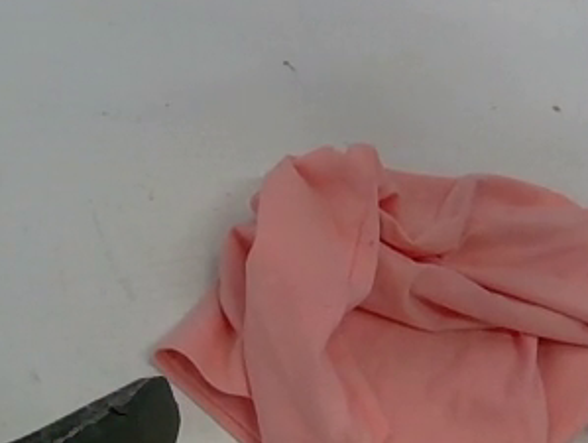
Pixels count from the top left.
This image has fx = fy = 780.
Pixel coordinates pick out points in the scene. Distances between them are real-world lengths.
dist the point at <516, 36> to the point at <323, 60>: 6.7 inches
depth separation the point at <533, 396> to the point at <323, 60>: 5.0 inches
camera proximity the point at <516, 36> vs the point at <280, 205>: the point at <280, 205>
farther from camera (the point at <250, 398> vs the point at <18, 138>): the point at <18, 138>
the point at <209, 40> distance to camera: 20.6 inches
the point at <533, 396> to the point at <250, 398> straight line: 6.2 inches
the point at <18, 138> / the point at <209, 40> distance: 5.5 inches
